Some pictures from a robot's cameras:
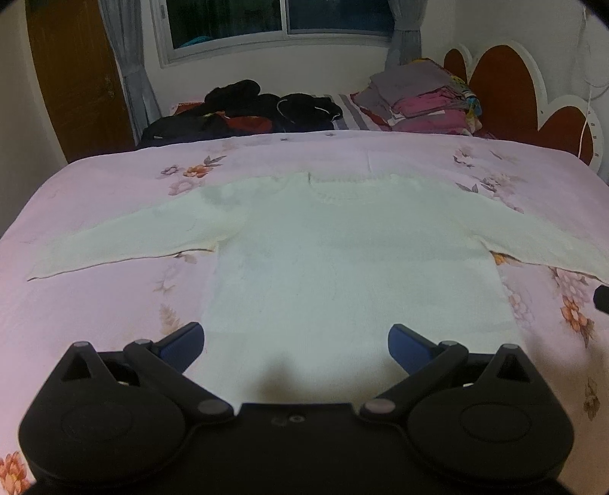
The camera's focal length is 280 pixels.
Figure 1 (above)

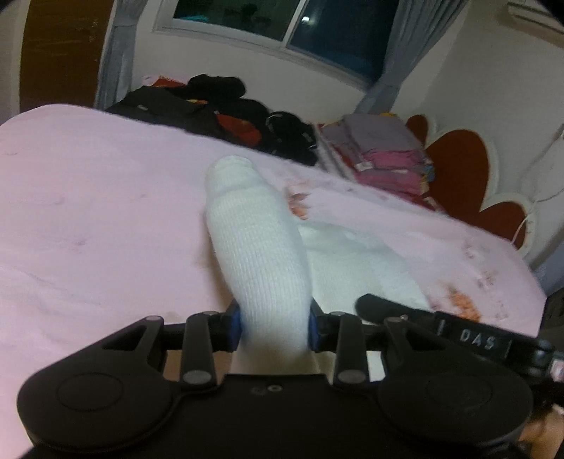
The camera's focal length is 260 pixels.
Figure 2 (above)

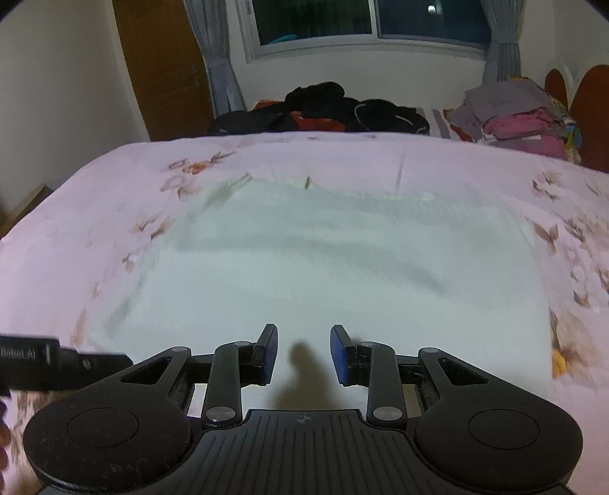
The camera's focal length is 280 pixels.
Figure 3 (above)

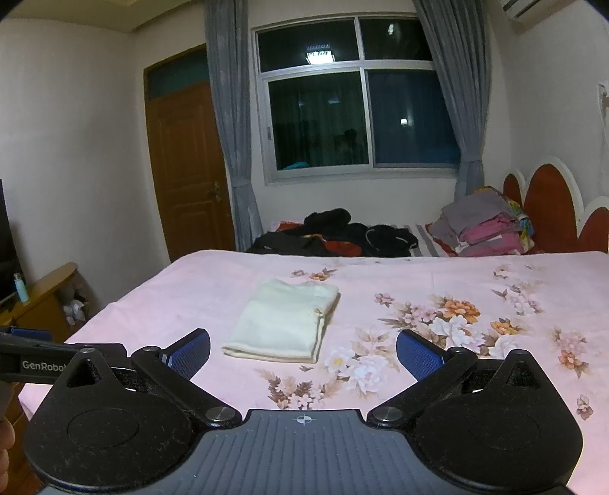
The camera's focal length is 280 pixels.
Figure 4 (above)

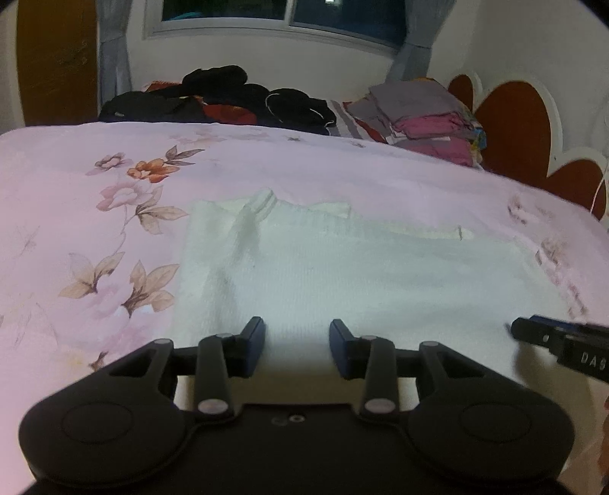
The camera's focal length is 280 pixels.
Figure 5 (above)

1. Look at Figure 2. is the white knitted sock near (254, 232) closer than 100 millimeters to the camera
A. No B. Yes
A
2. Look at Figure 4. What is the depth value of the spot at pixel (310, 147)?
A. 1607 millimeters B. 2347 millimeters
B
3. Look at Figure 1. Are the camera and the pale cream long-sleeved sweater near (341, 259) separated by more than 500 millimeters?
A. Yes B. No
B
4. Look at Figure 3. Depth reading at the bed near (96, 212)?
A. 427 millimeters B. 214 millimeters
A
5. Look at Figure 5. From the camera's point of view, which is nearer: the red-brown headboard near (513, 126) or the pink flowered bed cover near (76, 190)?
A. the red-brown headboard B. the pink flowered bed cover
B
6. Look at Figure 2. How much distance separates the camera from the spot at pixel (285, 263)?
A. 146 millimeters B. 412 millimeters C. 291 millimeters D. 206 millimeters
A
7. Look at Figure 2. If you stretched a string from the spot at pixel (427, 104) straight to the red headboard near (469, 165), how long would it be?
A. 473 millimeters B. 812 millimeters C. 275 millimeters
B
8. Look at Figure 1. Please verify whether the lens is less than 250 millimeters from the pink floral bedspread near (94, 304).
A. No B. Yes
A
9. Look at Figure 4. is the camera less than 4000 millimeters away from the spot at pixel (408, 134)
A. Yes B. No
A
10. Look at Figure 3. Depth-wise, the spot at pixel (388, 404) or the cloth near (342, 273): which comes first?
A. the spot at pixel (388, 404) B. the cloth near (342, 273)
A
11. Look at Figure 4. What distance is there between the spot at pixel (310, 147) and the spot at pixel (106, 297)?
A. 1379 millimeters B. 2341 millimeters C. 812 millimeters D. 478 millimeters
B
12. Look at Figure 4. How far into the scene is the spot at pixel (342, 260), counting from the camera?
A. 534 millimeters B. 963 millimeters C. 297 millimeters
B
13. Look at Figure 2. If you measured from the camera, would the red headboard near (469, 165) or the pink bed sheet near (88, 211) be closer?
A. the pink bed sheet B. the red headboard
A
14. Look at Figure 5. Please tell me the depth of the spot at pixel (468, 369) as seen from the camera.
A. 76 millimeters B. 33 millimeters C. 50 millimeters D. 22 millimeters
A
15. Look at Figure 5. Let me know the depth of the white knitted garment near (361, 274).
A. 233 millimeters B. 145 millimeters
A
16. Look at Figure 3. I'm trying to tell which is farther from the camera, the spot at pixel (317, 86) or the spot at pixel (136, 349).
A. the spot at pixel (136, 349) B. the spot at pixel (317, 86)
B
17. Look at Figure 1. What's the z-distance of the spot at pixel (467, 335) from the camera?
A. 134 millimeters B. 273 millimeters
B
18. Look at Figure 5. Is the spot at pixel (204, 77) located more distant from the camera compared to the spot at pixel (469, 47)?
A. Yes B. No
B
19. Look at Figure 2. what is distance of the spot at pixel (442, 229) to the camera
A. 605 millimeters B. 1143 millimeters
A
